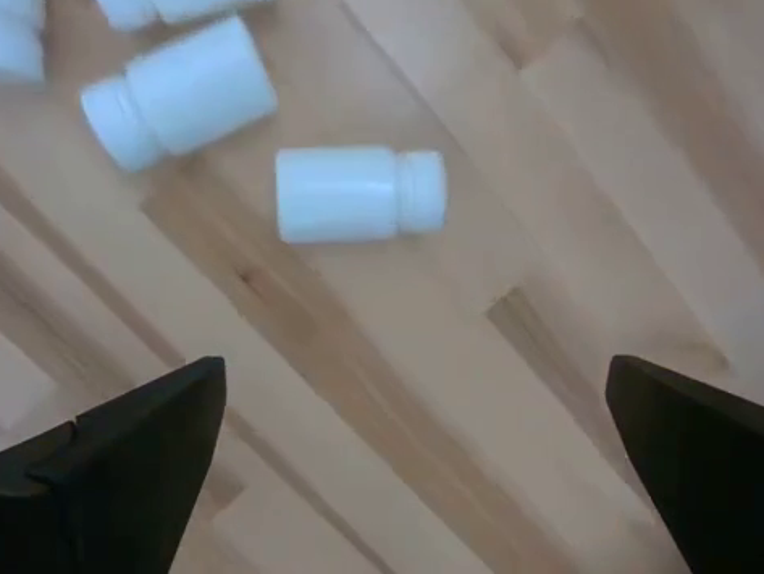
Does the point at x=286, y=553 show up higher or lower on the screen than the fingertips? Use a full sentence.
In the picture, the point at x=286, y=553 appears lower than the fingertips.
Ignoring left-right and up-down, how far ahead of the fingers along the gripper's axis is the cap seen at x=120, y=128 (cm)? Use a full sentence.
In the pointing direction, the distance still to close between the jaws and the cap seen at x=120, y=128 is 11.4 cm.
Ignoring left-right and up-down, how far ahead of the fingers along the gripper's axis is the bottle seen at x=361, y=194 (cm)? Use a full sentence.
In the pointing direction, the distance still to close between the jaws and the bottle seen at x=361, y=194 is 11.8 cm.
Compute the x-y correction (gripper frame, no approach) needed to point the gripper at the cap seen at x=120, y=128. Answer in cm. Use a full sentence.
It's 10.7 cm left and 4.2 cm up in the gripper's frame.
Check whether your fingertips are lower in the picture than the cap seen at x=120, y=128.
Yes.
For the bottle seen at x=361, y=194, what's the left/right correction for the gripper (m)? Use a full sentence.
The sideways correction needed to align the end effector with the bottle seen at x=361, y=194 is 0.014 m left.
